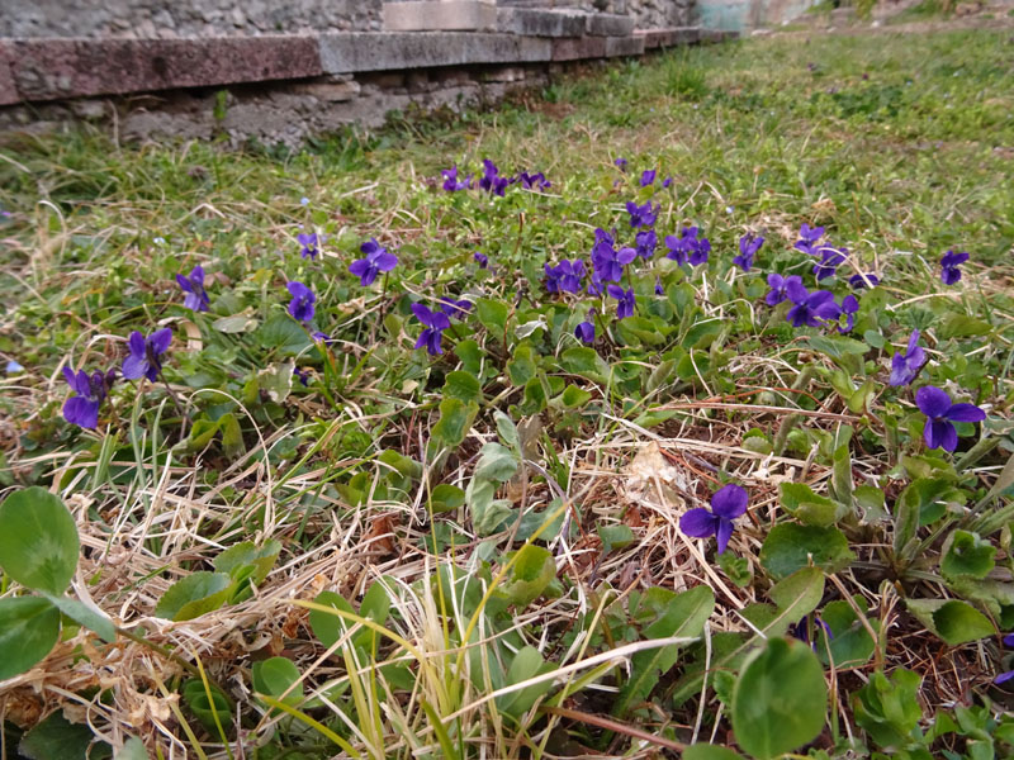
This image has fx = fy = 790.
Q1. The stone block @ (155,63) is how far from the camera?
[A] 446.4 centimeters
[B] 116.4 centimeters
[C] 228.0 centimeters
A1. [B] 116.4 centimeters

Q2. What distance separates pixel (503,459) from the camera?
[A] 25.0 centimeters
[B] 6.3 centimeters
[C] 49.9 centimeters
[D] 12.5 centimeters
A2. [C] 49.9 centimeters

Q3. I want the one farther from the camera, pixel (294,14) or pixel (715,647).
[A] pixel (294,14)
[B] pixel (715,647)
A3. [A] pixel (294,14)

Q4. Pixel (448,532) — depth?
[A] 50.3 centimeters
[B] 32.5 centimeters
A4. [A] 50.3 centimeters

Q5. Measure the straight-line distance from pixel (503,459) to the stone block @ (155,63).
[A] 58.4 centimeters
[B] 98.8 centimeters
A5. [B] 98.8 centimeters

